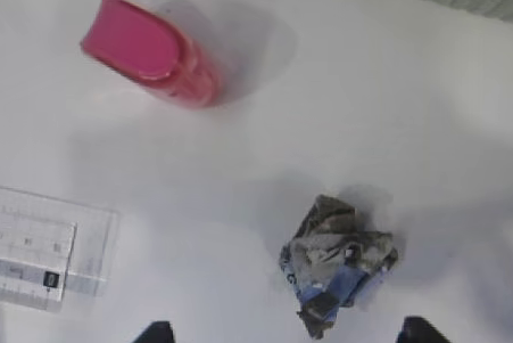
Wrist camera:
If each half of the frame held a separate inventory, which half's inventory, right or left, would be missing the pink sharpener at [129, 39]?
right

Suppose the image is cut down the middle and the two halves trade places. Would the pink sharpener at [129, 39] then sit in the left-hand half?
no

